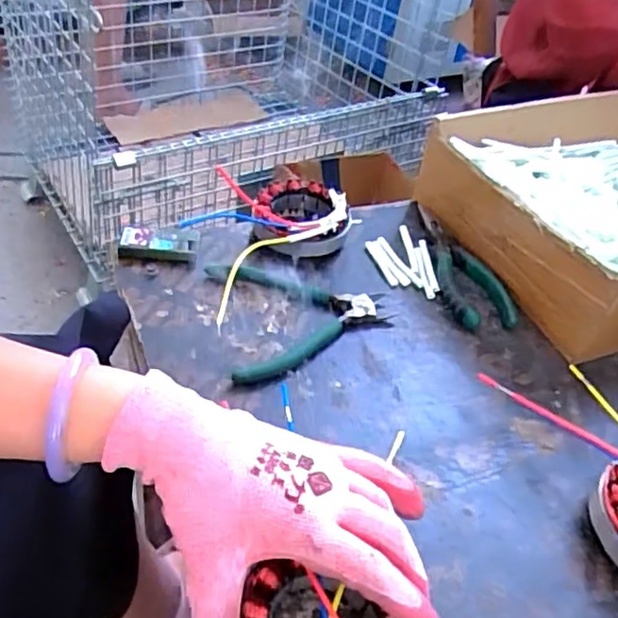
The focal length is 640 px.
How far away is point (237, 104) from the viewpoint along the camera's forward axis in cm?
180.5

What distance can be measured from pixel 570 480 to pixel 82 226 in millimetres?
1065

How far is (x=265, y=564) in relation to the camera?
1.088 feet

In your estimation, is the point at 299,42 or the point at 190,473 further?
the point at 299,42

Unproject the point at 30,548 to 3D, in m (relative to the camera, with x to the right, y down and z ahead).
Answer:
(-0.178, 0.153, 0.405)

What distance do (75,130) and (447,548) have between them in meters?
1.203

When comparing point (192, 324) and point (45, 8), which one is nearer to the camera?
point (192, 324)

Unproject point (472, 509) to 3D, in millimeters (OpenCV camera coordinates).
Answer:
(98, 121, 415)

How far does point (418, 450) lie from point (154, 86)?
1.596 meters

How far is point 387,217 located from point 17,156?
1.243 m

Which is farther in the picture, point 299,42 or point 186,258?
point 299,42

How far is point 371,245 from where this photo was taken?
582 mm

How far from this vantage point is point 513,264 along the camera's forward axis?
1.796ft

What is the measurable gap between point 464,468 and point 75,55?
1.118 metres

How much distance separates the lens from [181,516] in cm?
30.7

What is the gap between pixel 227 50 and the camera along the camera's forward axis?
5.672ft

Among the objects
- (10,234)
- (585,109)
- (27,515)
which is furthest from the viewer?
(10,234)

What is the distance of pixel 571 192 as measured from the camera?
0.592 m

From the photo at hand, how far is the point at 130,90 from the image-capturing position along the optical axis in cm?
177.2

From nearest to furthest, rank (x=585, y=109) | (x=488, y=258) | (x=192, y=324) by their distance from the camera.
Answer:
1. (x=192, y=324)
2. (x=488, y=258)
3. (x=585, y=109)

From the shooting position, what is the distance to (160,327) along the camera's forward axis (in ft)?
1.571

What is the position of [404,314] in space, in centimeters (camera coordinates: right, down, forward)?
(7.5, 0.3, 52.7)

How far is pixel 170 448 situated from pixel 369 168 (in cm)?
100.9
